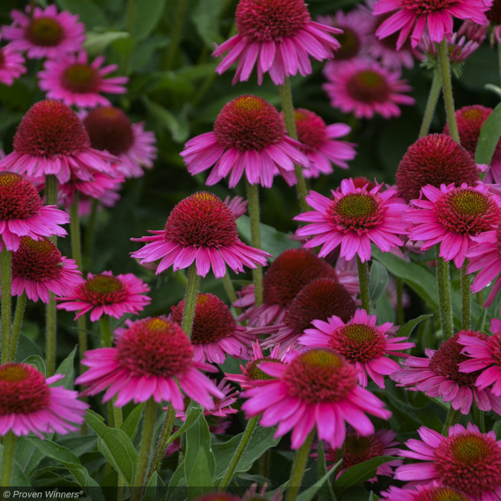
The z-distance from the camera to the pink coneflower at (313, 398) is 61 centimeters.
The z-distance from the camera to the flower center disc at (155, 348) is 62 centimeters.
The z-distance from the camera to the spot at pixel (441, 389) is 74 centimeters.
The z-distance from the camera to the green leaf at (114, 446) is 72 centimeters.
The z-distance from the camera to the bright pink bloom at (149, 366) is 62 centimeters.
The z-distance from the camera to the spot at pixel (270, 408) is 61 centimeters.
